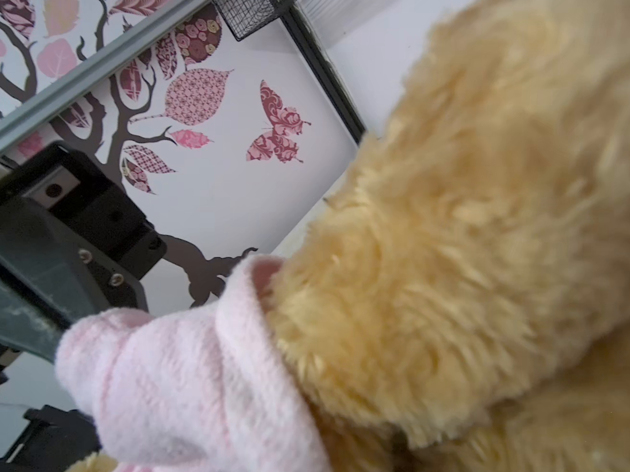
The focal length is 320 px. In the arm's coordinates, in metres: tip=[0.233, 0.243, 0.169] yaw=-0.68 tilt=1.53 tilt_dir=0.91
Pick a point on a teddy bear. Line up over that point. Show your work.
Teddy bear: pixel (537, 304)
Where the gripper would land: (336, 439)
Gap right in the picture ≈ 0.059 m
Gap up in the picture ≈ -0.019 m, after correcting for the viewing angle (in raw pixels, the point is above the landing spot)
Picture right, in the arm's axes = (cos(yaw), sin(yaw)) = (cos(-0.68), sin(-0.68)) = (0.778, -0.629)
Picture up, in the arm's axes = (-sin(yaw), cos(yaw)) = (0.629, 0.778)
Move = gap right × picture right + gap up × picture up = 0.059 × (0.778, -0.629) + (-0.019) × (0.629, 0.778) = (0.034, -0.052) m
New position = tip + move = (0.233, 0.243) + (0.034, -0.052) = (0.267, 0.191) m
Distance to move = √(0.034² + (-0.052)²) = 0.062 m
Lined up already (within 0.02 m)? 0.062 ≥ 0.02, so no
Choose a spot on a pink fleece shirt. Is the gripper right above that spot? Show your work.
Pink fleece shirt: pixel (182, 382)
Where the gripper would land: (336, 439)
Gap right in the picture ≈ -0.013 m
Gap up in the picture ≈ -0.006 m, after correcting for the viewing angle (in raw pixels, the point is above the landing spot)
Picture right, in the arm's axes = (cos(yaw), sin(yaw)) = (cos(-0.68), sin(-0.68)) = (0.778, -0.629)
Picture up, in the arm's axes = (-sin(yaw), cos(yaw)) = (0.629, 0.778)
Move = gap right × picture right + gap up × picture up = -0.013 × (0.778, -0.629) + (-0.006) × (0.629, 0.778) = (-0.014, 0.004) m
New position = tip + move = (0.233, 0.243) + (-0.014, 0.004) = (0.219, 0.247) m
Distance to move = √((-0.014)² + 0.004²) = 0.015 m
Lined up (within 0.02 m)? 0.015 < 0.02, so yes
